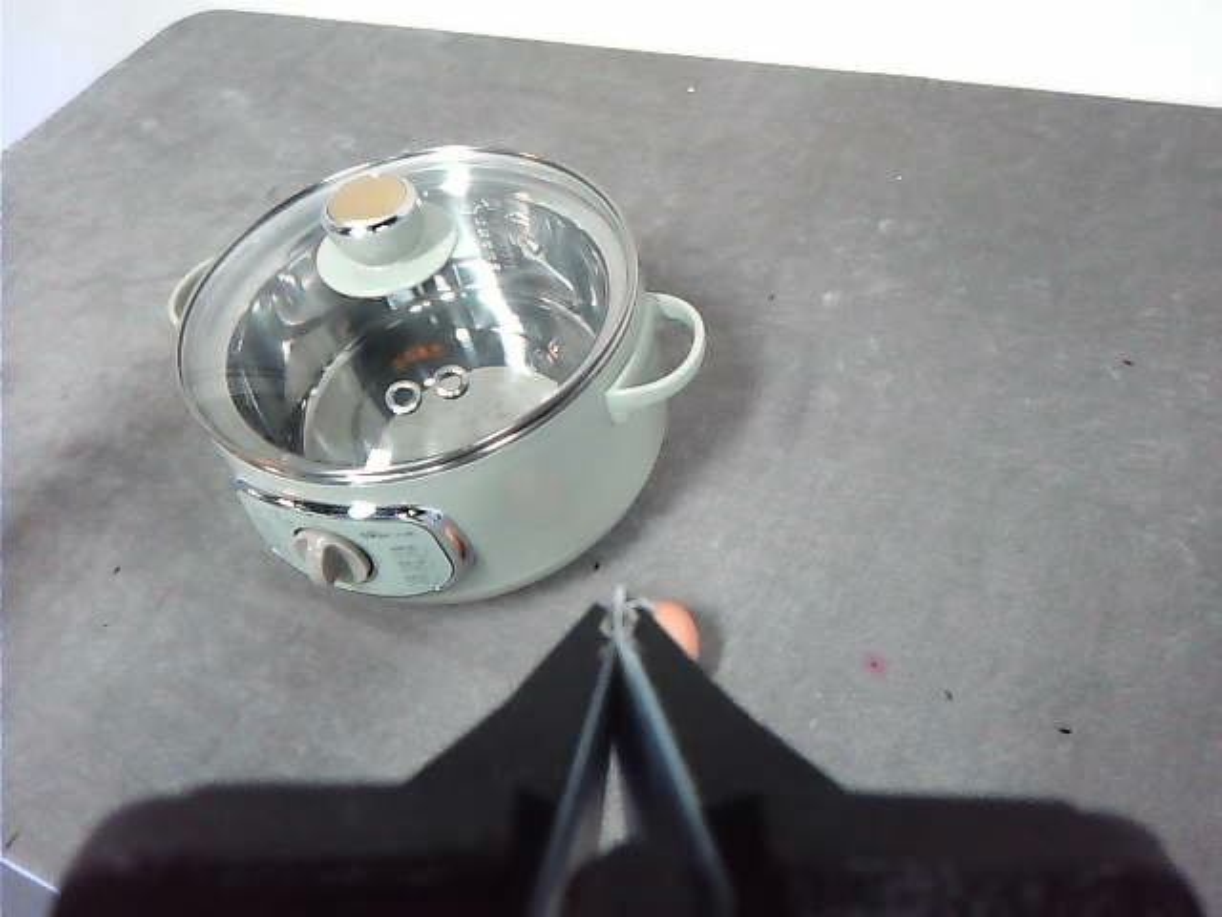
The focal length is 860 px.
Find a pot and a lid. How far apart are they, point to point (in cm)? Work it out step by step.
Pot: at (461, 461), depth ~ 37.9 cm
Lid: at (413, 308), depth ~ 51.8 cm
Difference across the image ~ 10.7 cm
Depth difference = 51.8 - 37.9 = 13.9 cm
Distance = sqrt(difference across the image**2 + depth difference**2) = sqrt(10.7**2 + 13.9**2) = 17.5 cm
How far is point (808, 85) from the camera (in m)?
0.738
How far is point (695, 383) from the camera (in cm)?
56.0
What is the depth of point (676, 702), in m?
0.097
